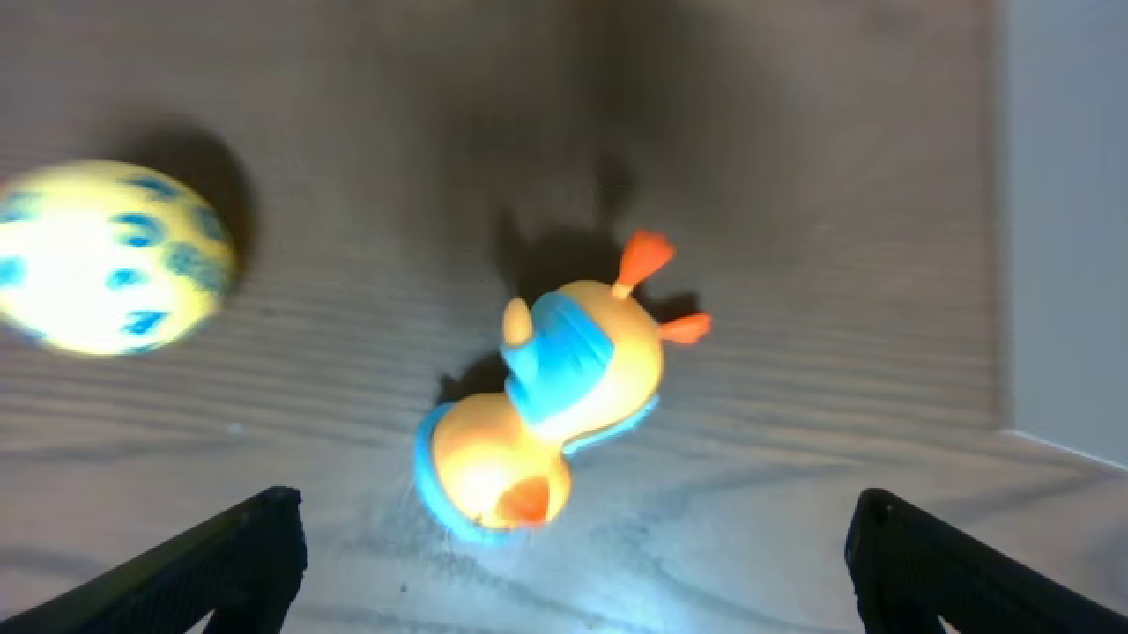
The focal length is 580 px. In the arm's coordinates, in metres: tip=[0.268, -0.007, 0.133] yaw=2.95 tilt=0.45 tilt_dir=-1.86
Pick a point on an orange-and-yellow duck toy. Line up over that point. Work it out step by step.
Orange-and-yellow duck toy: at (499, 441)
Spot straight below the gripper: (554, 420)
Offset right in the picture: about -0.018 m
Offset up in the picture: about -0.008 m
Picture right, in the arm's axes = (cos(yaw), sin(yaw)) = (cos(2.95), sin(2.95)) = (-0.982, 0.190)
Picture up, in the arm's axes = (-sin(yaw), cos(yaw)) = (-0.190, -0.982)
Move = offset right * picture right + offset up * picture up = -0.018 * (-0.982, 0.190) + (-0.008) * (-0.190, -0.982) = (0.019, 0.004) m
New position = tip + move = (0.268, -0.007) + (0.019, 0.004) = (0.287, -0.003) m
Distance to move = sqrt(0.019^2 + 0.004^2) = 0.019 m
Lined up before moving (within 0.02 m)? 0.019 < 0.02, so yes
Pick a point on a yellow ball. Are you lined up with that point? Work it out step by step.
Yellow ball: at (115, 240)
Spot straight below the gripper: (554, 420)
Offset right in the picture: about -0.132 m
Offset up in the picture: about 0.055 m
Picture right, in the arm's axes = (cos(yaw), sin(yaw)) = (cos(2.95), sin(2.95)) = (-0.982, 0.190)
Picture up, in the arm's axes = (-sin(yaw), cos(yaw)) = (-0.190, -0.982)
Move = offset right * picture right + offset up * picture up = -0.132 * (-0.982, 0.190) + 0.055 * (-0.190, -0.982) = (0.119, -0.079) m
New position = tip + move = (0.268, -0.007) + (0.119, -0.079) = (0.387, -0.086) m
Distance to move = sqrt(0.119^2 + (-0.079)^2) = 0.143 m
Lined up (within 0.02 m)? 0.143 >= 0.02, so no
